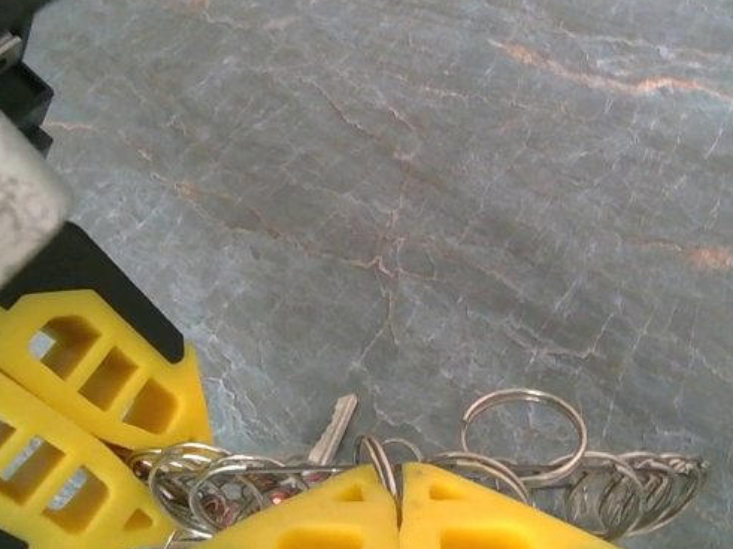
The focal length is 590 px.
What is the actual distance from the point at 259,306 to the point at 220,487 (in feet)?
0.536

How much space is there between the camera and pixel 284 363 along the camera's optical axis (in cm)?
26.3

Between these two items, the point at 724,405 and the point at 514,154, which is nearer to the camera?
the point at 724,405

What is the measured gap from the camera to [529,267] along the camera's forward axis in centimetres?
26.4

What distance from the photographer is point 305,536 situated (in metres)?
0.072

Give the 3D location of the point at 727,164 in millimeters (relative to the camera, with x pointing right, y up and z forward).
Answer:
(177, 54, 273)

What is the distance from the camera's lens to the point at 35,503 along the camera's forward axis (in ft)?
0.349

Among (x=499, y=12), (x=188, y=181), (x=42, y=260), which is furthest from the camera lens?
(x=499, y=12)

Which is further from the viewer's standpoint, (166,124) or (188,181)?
(166,124)

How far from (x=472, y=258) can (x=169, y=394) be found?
0.175 metres

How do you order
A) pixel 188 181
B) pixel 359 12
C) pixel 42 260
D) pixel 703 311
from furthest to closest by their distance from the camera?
pixel 359 12 → pixel 188 181 → pixel 703 311 → pixel 42 260

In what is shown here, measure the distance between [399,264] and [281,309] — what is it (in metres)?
0.060

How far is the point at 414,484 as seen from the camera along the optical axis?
82 millimetres

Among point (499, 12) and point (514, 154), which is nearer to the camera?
point (514, 154)

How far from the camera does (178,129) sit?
359 millimetres

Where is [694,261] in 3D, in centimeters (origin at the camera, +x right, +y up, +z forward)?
(14.7, 0.6, 25.0)

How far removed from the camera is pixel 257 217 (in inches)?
12.23

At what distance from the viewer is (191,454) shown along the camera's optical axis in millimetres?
125

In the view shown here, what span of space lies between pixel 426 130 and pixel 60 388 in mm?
251

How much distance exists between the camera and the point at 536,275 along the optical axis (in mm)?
262

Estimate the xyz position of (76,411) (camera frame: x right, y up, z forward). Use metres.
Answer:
(-0.053, -0.025, 0.111)

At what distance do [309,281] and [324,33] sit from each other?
18.9 centimetres

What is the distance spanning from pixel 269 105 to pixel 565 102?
173 millimetres
